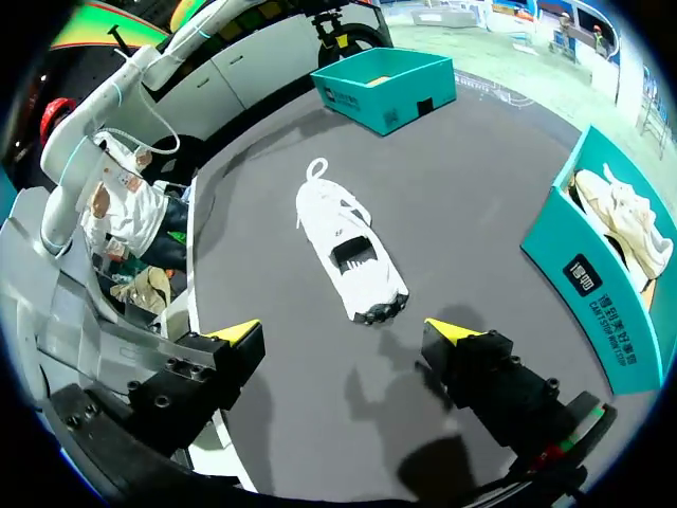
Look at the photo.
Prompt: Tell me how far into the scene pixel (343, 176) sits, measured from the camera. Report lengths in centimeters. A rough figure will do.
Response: 48

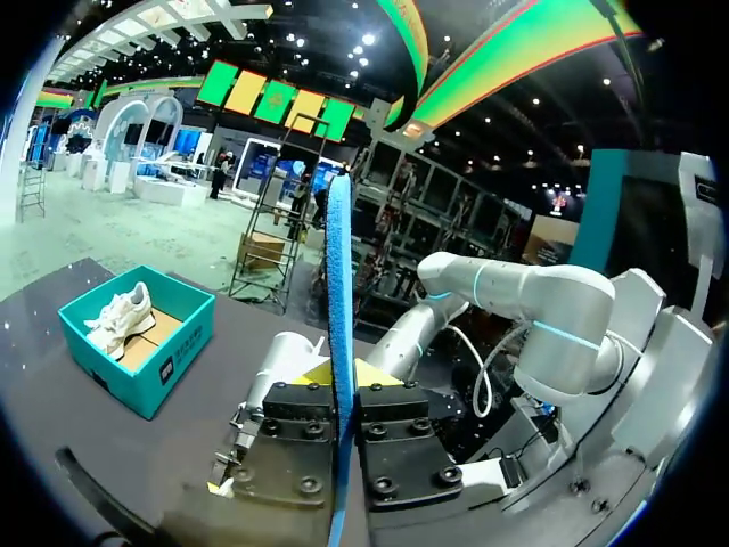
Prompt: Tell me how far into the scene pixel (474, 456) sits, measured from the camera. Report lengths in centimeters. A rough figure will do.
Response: 95

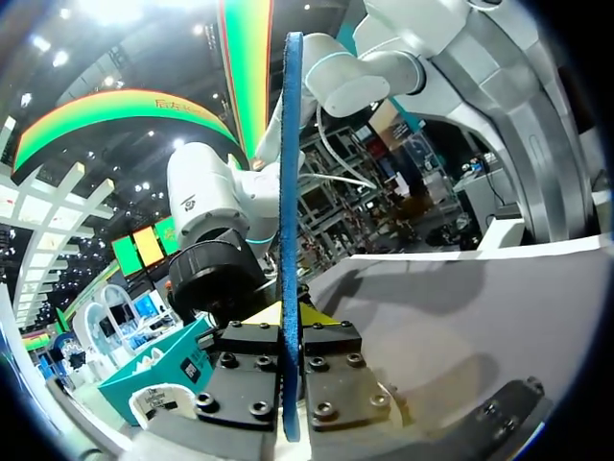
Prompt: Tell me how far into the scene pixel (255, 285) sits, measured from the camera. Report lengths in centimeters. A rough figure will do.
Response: 18

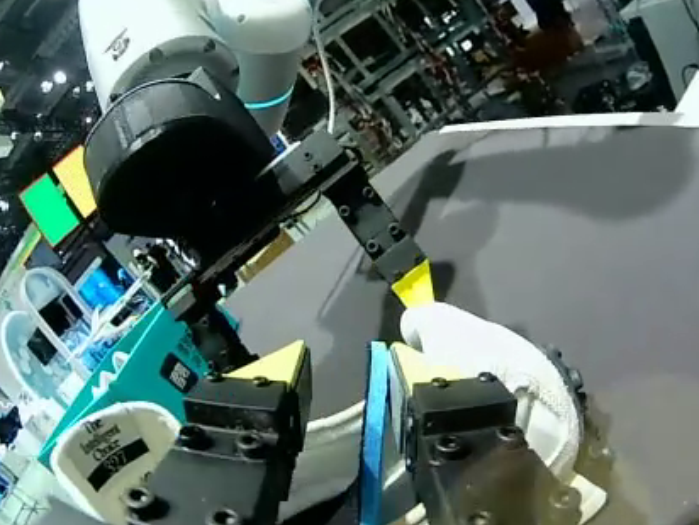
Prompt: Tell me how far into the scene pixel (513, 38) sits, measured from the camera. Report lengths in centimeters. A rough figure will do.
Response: 216

